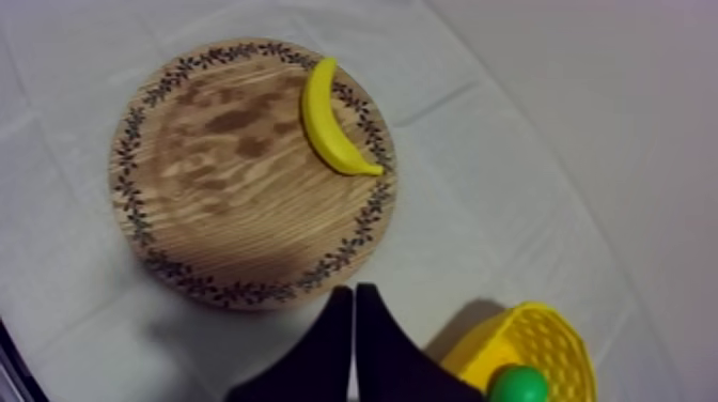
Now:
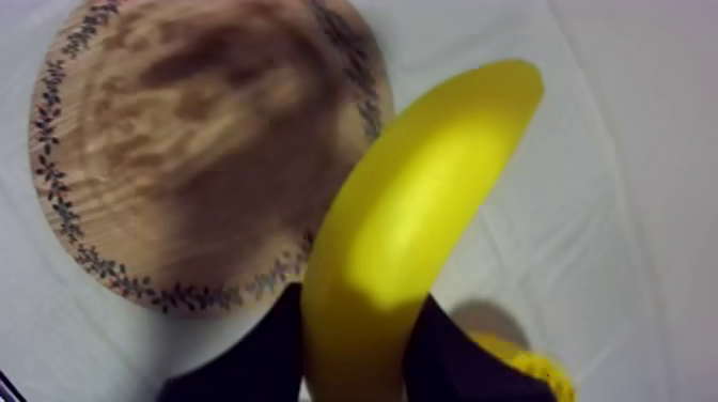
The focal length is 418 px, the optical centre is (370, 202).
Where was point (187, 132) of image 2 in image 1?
[245, 164]
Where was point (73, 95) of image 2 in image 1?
[151, 133]
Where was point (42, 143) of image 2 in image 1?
[122, 167]
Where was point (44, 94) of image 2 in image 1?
[126, 130]
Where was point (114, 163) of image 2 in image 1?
[185, 186]
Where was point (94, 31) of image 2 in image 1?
[169, 89]
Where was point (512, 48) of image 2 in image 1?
[470, 108]
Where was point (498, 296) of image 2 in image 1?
[497, 294]
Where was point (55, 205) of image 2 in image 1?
[129, 216]
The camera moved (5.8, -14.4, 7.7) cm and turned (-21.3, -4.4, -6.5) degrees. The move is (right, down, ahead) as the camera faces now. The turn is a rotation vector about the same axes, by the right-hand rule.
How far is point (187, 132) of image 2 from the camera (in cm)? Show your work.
Same point in image 1: (245, 164)
Lens distortion: too large to triangulate
Estimated depth ≈ 29.8 cm
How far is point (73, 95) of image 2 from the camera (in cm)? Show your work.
Same point in image 1: (151, 133)
Lens distortion: too large to triangulate
Estimated depth ≈ 26.3 cm
